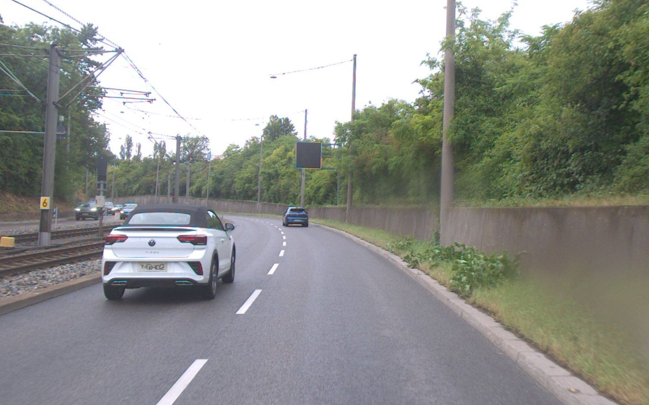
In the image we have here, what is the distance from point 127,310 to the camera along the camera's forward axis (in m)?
10.4

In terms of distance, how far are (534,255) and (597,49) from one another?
339cm

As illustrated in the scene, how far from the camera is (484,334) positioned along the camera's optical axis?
847 cm

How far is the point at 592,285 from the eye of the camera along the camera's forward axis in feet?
29.1

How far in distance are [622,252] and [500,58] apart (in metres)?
14.5

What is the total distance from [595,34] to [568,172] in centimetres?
392

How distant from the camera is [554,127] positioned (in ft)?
47.6

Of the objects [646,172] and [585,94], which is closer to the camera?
[646,172]

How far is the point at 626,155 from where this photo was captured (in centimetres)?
1099

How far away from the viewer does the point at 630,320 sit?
7591 mm

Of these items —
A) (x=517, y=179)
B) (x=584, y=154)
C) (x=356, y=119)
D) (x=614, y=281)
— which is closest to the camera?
(x=614, y=281)

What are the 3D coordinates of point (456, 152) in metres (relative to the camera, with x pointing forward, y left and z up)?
(20.79, -3.96, 1.44)

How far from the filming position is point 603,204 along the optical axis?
9698 mm

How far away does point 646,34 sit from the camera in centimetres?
968

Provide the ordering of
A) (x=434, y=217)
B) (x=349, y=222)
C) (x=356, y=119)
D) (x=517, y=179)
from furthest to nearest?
(x=356, y=119)
(x=349, y=222)
(x=434, y=217)
(x=517, y=179)

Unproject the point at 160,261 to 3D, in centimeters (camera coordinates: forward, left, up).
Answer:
(1032, 238, -82)

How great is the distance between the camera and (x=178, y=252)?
1039 centimetres

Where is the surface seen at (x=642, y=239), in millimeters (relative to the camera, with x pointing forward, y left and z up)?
(7811, -3658, -408)

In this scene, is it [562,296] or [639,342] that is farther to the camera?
[562,296]

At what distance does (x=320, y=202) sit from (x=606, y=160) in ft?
206

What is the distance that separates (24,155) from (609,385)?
5642 cm

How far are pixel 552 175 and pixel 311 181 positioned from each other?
61.3m

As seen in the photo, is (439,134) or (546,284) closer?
(546,284)
